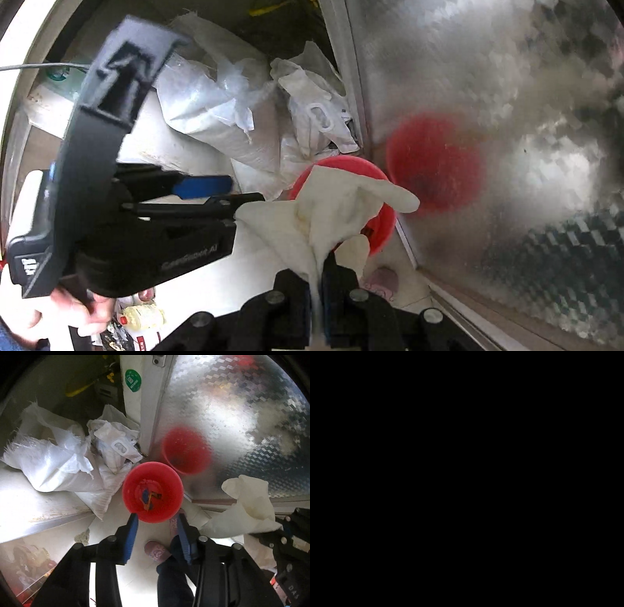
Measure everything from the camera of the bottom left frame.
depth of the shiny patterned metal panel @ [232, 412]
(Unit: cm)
Somewhere near 10.9 centimetres.
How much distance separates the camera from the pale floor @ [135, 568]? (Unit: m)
Maybe 0.582 metres.
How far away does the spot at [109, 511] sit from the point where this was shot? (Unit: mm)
603 millimetres or so.
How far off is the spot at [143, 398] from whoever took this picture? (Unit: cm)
It's roughly 18.1 centimetres from the lens.
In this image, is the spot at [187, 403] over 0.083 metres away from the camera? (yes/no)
yes
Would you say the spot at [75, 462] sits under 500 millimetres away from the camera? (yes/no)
yes
